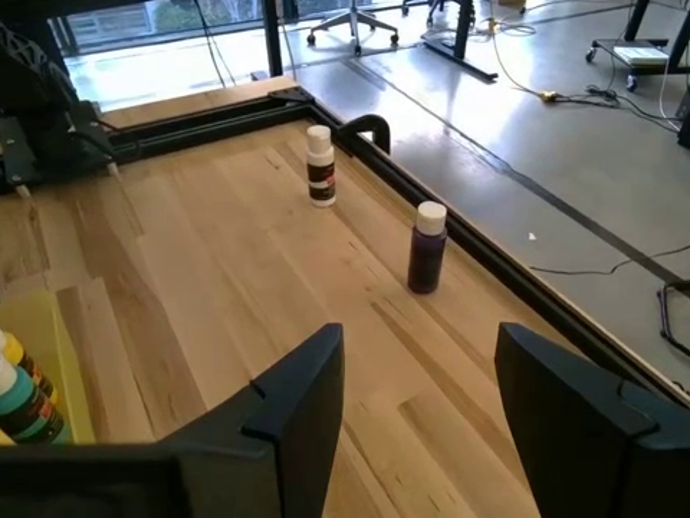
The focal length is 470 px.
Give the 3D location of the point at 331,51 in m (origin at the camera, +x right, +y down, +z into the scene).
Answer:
(-0.095, -1.538, 3.446)

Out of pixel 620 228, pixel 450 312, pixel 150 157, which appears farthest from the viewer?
pixel 620 228

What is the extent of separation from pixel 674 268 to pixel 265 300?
1847 mm

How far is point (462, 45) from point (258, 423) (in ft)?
11.91

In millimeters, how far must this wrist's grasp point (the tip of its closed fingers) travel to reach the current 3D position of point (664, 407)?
53

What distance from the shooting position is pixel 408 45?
3.52 meters

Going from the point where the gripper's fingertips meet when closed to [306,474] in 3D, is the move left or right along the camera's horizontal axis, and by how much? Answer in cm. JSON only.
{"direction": "left", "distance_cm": 2.5}

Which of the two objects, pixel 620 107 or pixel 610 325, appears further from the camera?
pixel 620 107

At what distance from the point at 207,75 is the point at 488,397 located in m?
3.14

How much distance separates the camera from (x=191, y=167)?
26.69 inches

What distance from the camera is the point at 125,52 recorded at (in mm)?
3364

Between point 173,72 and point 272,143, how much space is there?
2.78 m

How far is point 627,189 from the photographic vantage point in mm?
2121

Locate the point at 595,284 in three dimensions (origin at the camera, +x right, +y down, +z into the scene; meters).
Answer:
(0.938, 0.094, 1.660)

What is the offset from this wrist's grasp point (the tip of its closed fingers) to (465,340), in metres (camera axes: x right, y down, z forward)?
(0.097, 0.060, 0.333)

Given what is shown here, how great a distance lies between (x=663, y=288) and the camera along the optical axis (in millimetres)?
1616

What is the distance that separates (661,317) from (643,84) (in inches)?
89.17

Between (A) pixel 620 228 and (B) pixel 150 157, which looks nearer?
(B) pixel 150 157

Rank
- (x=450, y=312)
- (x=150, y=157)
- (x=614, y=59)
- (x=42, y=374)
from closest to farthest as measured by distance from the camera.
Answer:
(x=42, y=374), (x=450, y=312), (x=150, y=157), (x=614, y=59)

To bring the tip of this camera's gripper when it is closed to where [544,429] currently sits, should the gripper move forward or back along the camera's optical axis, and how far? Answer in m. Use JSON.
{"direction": "back", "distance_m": 0.030}

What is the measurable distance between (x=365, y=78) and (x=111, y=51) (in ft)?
5.98

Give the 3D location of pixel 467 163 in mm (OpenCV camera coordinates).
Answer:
(622, -482, 2299)

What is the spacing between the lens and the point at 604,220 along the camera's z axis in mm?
1937

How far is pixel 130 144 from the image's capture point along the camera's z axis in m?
0.70

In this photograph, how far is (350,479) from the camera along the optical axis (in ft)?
1.14

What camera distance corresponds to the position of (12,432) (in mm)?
334

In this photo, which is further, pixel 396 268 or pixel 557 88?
pixel 557 88
